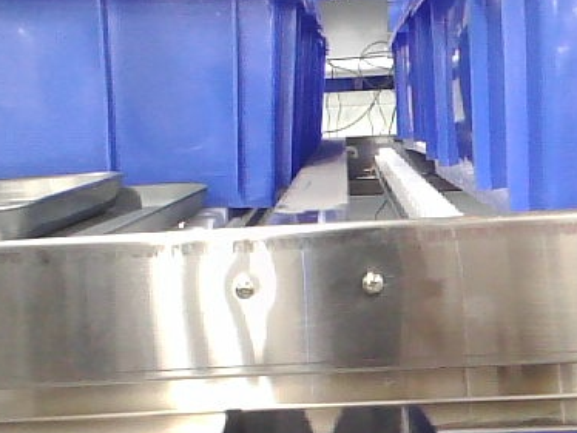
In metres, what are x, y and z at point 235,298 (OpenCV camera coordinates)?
(-0.023, 0.035, 0.321)

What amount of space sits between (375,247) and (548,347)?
84 millimetres

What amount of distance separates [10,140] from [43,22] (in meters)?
0.095

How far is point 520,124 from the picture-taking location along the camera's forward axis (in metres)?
0.353

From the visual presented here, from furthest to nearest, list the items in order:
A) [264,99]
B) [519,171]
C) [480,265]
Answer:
1. [264,99]
2. [519,171]
3. [480,265]

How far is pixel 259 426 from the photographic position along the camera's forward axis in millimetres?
106

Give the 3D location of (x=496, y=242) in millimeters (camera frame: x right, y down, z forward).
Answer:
(84, 11, 307)

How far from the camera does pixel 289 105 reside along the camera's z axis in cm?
60.6

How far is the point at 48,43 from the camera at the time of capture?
23.07 inches

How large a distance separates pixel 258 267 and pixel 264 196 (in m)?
0.285

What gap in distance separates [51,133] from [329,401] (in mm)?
372

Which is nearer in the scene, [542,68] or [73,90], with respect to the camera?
[542,68]

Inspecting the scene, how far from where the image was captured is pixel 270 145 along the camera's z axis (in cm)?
59.3

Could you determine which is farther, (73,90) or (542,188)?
(73,90)

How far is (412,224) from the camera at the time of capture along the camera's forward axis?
1.016 feet

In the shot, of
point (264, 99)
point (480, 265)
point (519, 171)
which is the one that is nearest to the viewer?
point (480, 265)

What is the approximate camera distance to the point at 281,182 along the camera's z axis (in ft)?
2.018

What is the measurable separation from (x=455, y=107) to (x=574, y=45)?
0.214 metres

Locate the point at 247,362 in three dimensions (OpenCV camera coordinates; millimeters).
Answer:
(-18, 63, 324)

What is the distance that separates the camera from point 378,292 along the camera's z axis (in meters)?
0.316

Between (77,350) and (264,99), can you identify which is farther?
(264,99)

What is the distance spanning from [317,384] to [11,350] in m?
0.131

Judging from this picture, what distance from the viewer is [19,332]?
32.4cm
